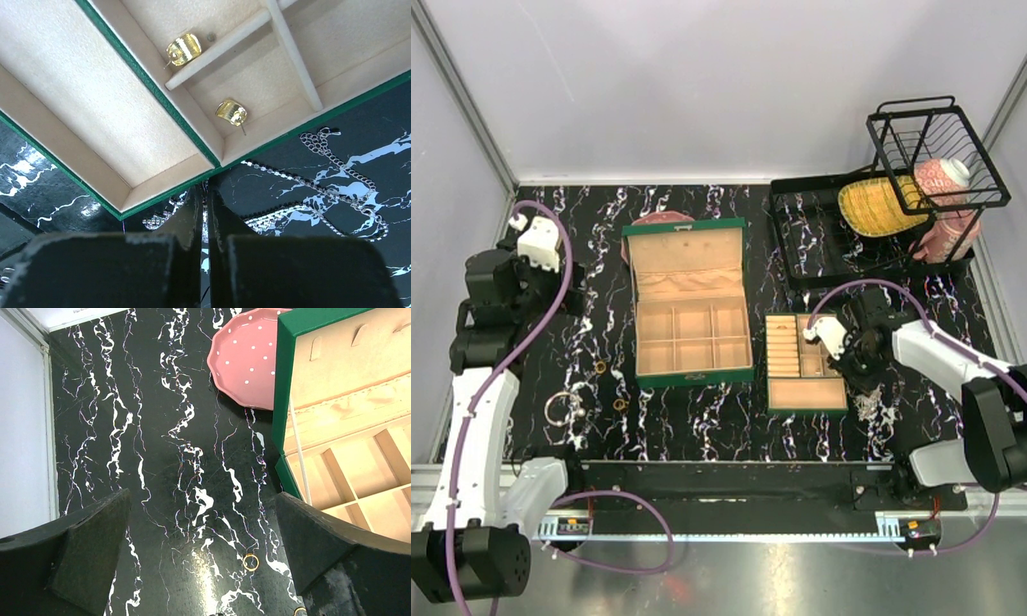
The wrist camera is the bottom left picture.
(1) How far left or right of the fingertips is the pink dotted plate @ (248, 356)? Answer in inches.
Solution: Right by 2.8 in.
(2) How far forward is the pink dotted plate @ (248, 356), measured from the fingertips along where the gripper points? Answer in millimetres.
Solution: About 336 mm.
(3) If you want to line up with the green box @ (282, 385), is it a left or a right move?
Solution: Right.
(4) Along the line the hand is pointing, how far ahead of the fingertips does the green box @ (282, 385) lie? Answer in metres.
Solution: About 0.128 m.
